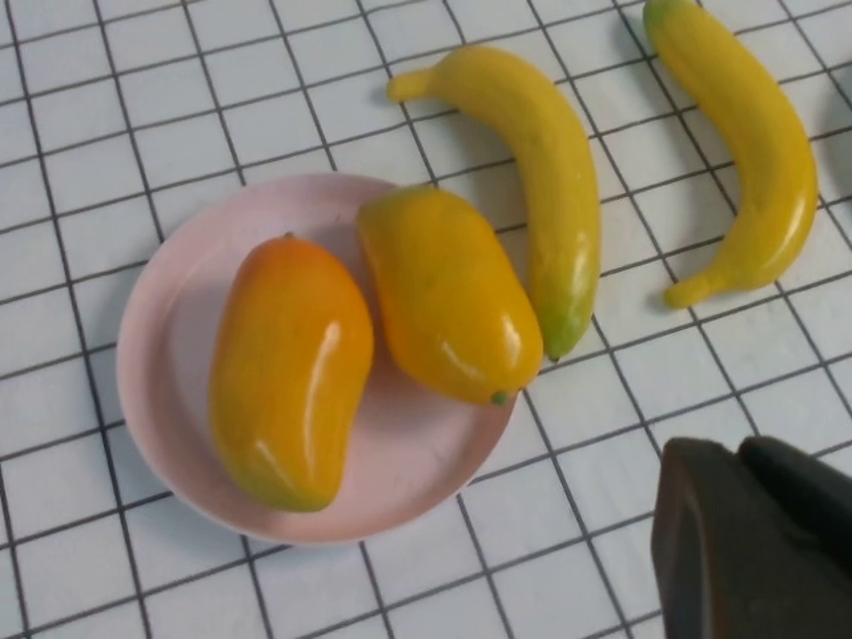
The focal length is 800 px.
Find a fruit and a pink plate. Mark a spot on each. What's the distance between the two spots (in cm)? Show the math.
Fruit: at (294, 340), depth ≈ 31.9 cm
Pink plate: at (418, 446), depth ≈ 36.3 cm
Difference in the image plane ≈ 6.9 cm
Depth difference = 36.3 - 31.9 = 4.4 cm
Total distance = √(difference in the image plane² + depth difference²) = √(6.9² + 4.4²) = 8.2 cm
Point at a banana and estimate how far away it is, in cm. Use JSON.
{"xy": [495, 87], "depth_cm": 41.0}
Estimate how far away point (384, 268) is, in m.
0.346
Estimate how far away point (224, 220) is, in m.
0.394
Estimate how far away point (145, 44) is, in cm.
45.4
